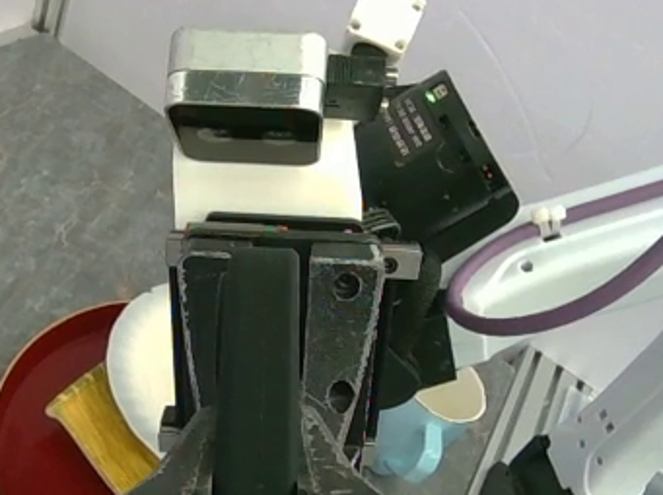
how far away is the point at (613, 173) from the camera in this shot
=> 79.3 cm
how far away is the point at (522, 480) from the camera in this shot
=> 60.1 cm
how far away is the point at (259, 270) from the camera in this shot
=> 12.6 cm
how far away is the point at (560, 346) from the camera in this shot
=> 90.8 cm
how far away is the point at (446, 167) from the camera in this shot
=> 29.8 cm
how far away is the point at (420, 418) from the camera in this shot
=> 60.4 cm
